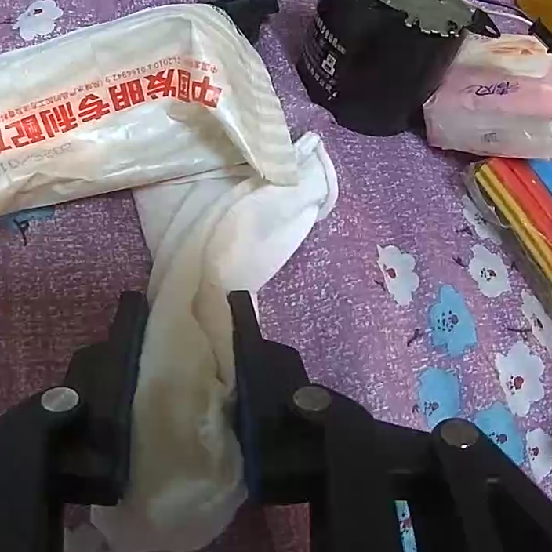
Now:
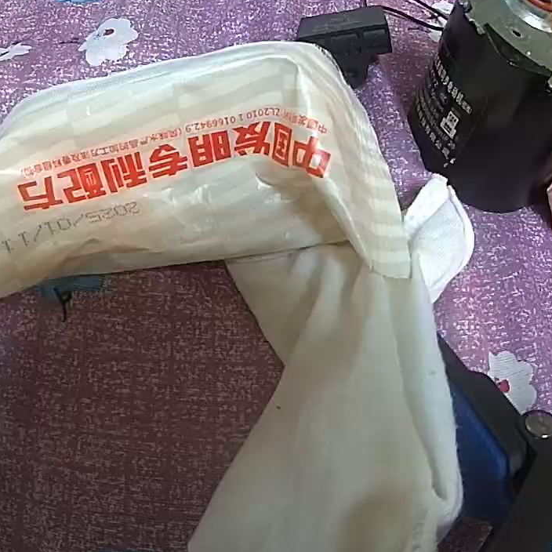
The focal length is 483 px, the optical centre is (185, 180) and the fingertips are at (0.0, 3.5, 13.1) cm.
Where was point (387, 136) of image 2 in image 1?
[279, 80]
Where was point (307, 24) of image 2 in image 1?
out of view
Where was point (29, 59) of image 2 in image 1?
out of view
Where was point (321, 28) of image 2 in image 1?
out of view
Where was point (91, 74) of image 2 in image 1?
[26, 46]
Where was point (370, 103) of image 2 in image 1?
[264, 54]
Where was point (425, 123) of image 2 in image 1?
[310, 66]
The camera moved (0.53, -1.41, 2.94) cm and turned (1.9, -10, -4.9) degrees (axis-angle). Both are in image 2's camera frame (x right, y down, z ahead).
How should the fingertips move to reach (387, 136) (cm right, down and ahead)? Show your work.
Match in image 1: (279, 80)
Lens distortion: large, but it has little effect on this depth
Without the rotation = (279, 80) rotated by (-1.9, 10, 4.9) degrees = (378, 104)
Shift in y = 104 − 136 = -32 px
Pixels from centre = 104 − 180 = -76 px
Depth = (focal length × move down − pixels from centre × move ahead) ÷ shift = (483 × (-1.41) − (-76) × 2.94) ÷ (-32) = (-681.03 − (-223.44)) ÷ (-32) = -457.59 ÷ (-32) = 14.3 cm
Right of the camera ≈ 6.4 cm
Down from the camera ≈ -1.4 cm
Offset = (right, down, depth) − fingertips = (6.4, -1.4, 14.3) − (0.0, 3.5, 13.1) = (6.4, -4.9, 1.2) cm
If I closed now, would that point be between the fingertips? no
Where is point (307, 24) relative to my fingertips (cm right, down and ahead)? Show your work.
Match in image 1: out of view, so can't triangulate
Depth by eye ≈ 16.5 cm
Right of the camera ≈ 4.4 cm
Down from the camera ≈ -5.6 cm
Offset = (right, down, depth) − fingertips = (4.4, -5.6, 16.5) − (0.0, 3.5, 13.1) = (4.4, -9.1, 3.4) cm
If I closed now, would that point be between the fingertips? no
